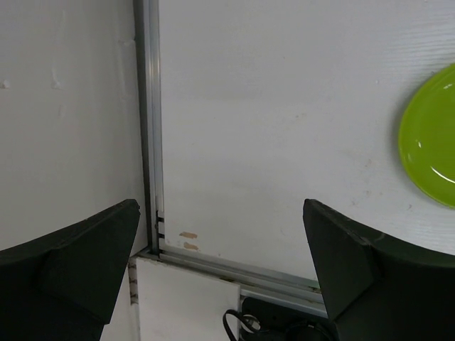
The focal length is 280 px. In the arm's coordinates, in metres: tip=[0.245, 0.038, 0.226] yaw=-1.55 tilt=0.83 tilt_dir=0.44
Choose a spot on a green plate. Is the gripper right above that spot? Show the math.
Green plate: at (427, 129)
Where the gripper would land: (295, 163)
Offset right in the image ≈ 0.134 m
Offset up in the image ≈ 0.040 m
Image right, in the arm's axes = (cos(yaw), sin(yaw)) = (cos(-1.55), sin(-1.55)) = (0.021, -1.000)
Image up, in the arm's axes = (-sin(yaw), cos(yaw)) = (1.000, 0.021)
Move = offset right · image right + offset up · image up = 0.134 · (0.021, -1.000) + 0.040 · (1.000, 0.021) = (0.043, -0.133) m
Goal = tip + move = (0.245, 0.038) + (0.043, -0.133) = (0.288, -0.095) m
Distance to move = √(0.043² + (-0.133)²) = 0.140 m
Lined up (within 0.02 m)? 0.140 ≥ 0.02, so no
